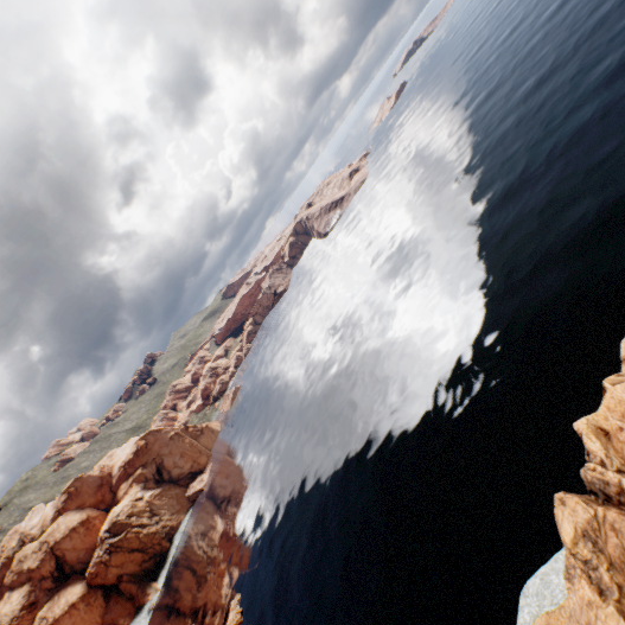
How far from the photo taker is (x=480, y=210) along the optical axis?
57.9 m

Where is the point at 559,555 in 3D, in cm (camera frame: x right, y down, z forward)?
(1577, 1551, 2287)

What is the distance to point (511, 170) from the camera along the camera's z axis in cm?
5719

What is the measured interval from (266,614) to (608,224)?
5701cm

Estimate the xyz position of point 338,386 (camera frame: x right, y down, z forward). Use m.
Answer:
(4.67, 12.76, 64.37)

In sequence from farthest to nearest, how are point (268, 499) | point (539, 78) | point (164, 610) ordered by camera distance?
point (164, 610)
point (539, 78)
point (268, 499)

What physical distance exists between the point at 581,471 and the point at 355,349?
5254cm

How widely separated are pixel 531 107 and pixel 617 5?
16.9 meters

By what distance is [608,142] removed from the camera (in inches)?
1668

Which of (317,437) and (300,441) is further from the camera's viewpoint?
(300,441)

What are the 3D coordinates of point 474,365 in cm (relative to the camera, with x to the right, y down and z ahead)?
(1732, 573, 3947)

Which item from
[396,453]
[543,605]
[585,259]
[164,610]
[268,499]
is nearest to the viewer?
[543,605]

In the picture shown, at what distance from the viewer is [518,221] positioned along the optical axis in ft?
158

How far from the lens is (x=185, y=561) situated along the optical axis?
7746cm

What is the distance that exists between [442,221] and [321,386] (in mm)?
36713

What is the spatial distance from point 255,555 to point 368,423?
27.0m

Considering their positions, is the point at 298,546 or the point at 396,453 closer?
the point at 396,453

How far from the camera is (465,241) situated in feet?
185

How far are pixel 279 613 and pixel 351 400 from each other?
28.3 metres

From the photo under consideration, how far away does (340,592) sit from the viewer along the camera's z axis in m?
36.5

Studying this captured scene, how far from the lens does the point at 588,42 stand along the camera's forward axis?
60.2 meters

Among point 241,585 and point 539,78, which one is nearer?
point 241,585

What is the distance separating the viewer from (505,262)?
45364mm
